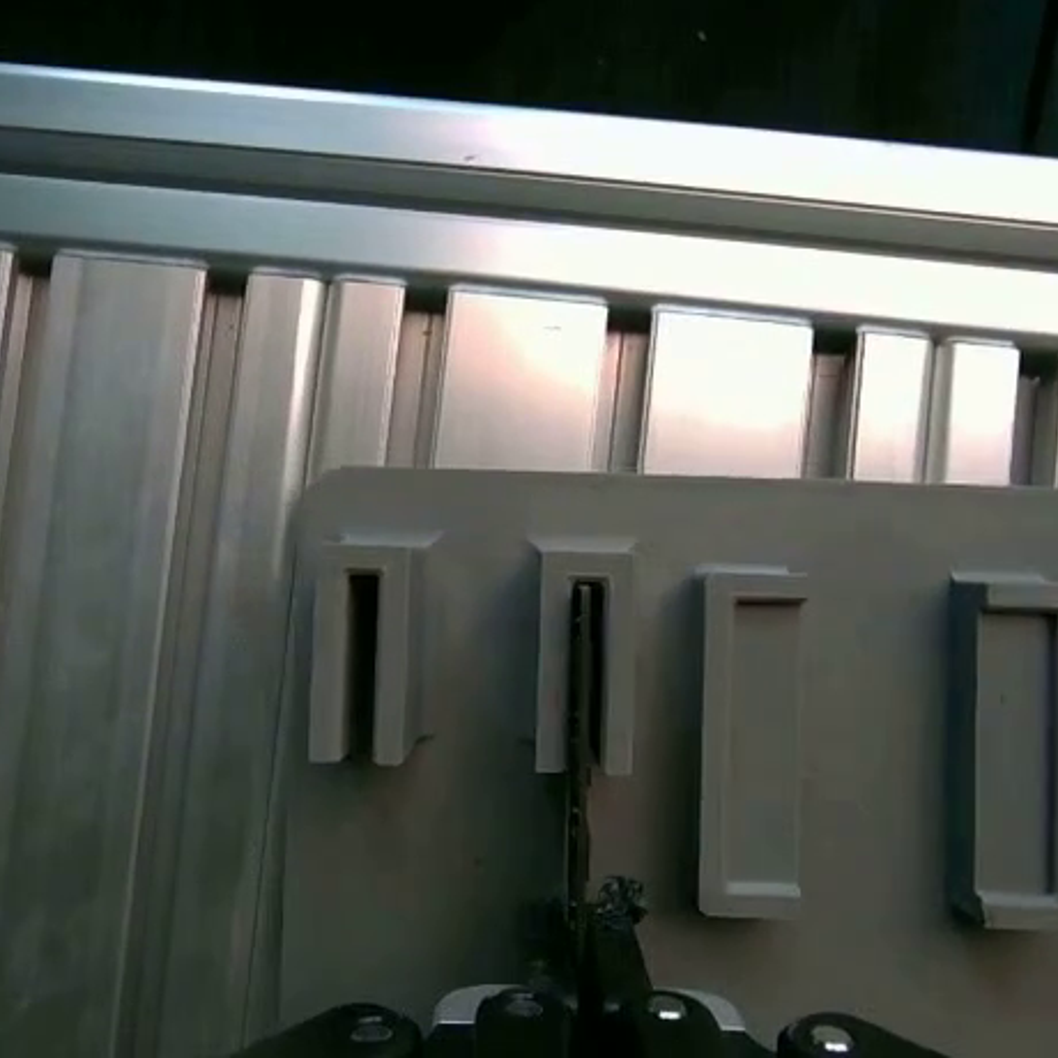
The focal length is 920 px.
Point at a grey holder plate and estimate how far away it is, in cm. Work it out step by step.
Pixel: (898, 711)
Edge pixels: (749, 1014), (768, 483)
Span in the image = sqrt((768 - 749)^2 + (1014 - 483)^2) = 531 px
Physical span: about 9.3 cm
Distance from the camera = focal length * physical span / span in the image = 920 * 9.3 / 531 = 16.1 cm
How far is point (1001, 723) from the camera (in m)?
0.154
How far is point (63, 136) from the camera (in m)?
0.175
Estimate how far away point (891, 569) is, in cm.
16.5
